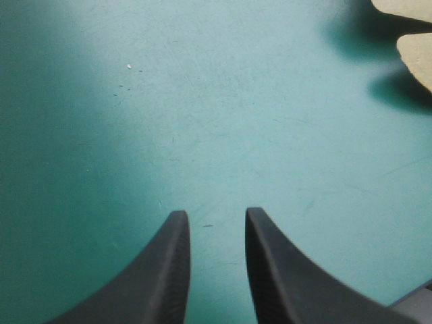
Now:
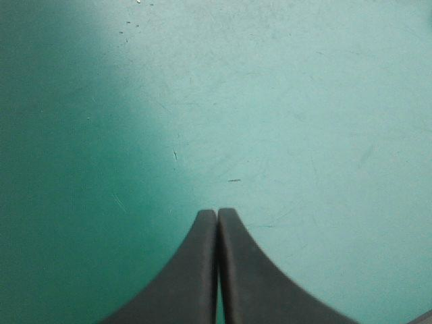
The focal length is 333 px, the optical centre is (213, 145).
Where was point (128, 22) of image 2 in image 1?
[121, 86]
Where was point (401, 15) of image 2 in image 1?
[340, 91]
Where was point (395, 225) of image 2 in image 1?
[328, 262]
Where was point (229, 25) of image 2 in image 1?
[205, 93]
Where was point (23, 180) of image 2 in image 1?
[32, 225]
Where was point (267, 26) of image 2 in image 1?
[236, 95]
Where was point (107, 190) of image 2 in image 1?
[104, 233]
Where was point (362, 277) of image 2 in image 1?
hidden
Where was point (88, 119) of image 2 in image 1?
[87, 171]
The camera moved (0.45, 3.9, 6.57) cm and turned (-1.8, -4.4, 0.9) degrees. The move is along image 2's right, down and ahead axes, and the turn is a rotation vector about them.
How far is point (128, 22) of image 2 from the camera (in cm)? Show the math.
In image 1: (121, 86)
Lens distortion: small
Without the rotation = (121, 86) rotated by (1.8, 4.4, -0.9) degrees = (147, 78)
Parallax in y = 78 - 22 = 56 px
Pixels from centre = 78 - 145 = -67 px
Depth = (focal length × move down - pixels from centre × move ahead) / parallax = (333 × 3.9 - (-67) × 6.57) / 56 = (1298.7 - (-440.19)) / 56 = 1738.89 / 56 = 31.1 cm
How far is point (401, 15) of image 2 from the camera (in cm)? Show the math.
In image 1: (340, 91)
Lens distortion: small
Without the rotation = (340, 91) rotated by (1.8, 4.4, -0.9) degrees = (370, 76)
Parallax in y = 76 - 15 = 61 px
Pixels from centre = 76 - 145 = -69 px
Depth = (focal length × move down - pixels from centre × move ahead) / parallax = (333 × 3.9 - (-69) × 6.57) / 61 = (1298.7 - (-453.33)) / 61 = 1752.03 / 61 = 28.7 cm
